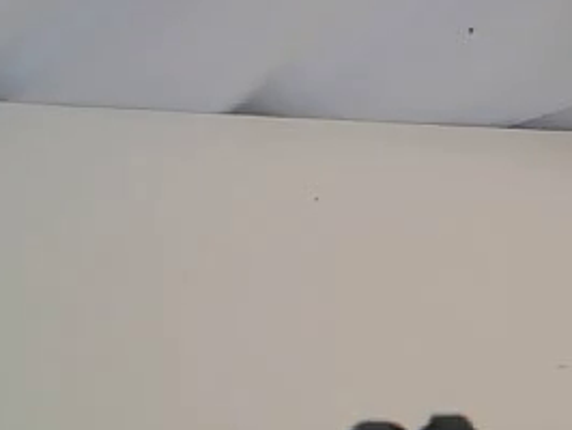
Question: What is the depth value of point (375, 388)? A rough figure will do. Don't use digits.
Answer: Forty-four centimetres.

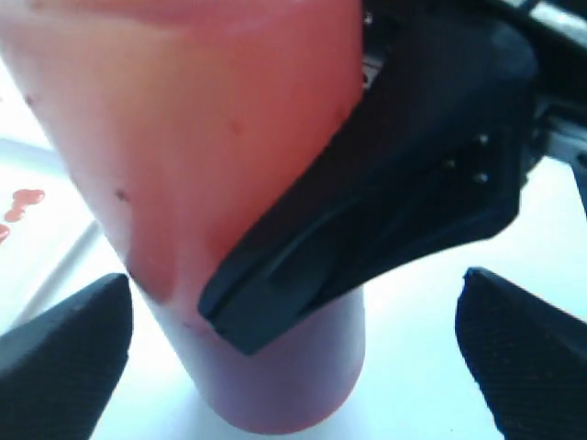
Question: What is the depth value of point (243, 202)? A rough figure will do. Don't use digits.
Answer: Nine centimetres.

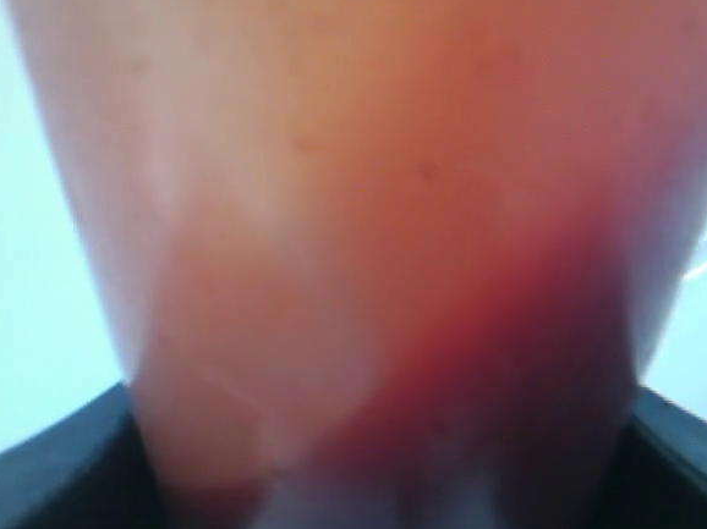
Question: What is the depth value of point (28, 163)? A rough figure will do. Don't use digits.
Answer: Thirty-nine centimetres.

